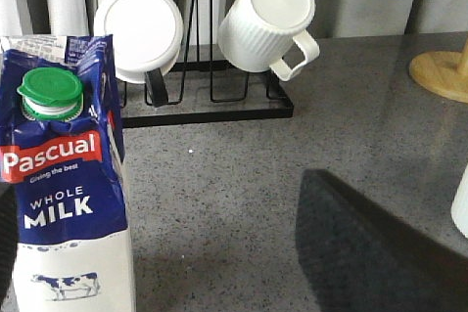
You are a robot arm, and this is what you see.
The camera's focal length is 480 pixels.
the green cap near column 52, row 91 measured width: 31 millimeters
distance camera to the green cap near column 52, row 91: 244 millimeters
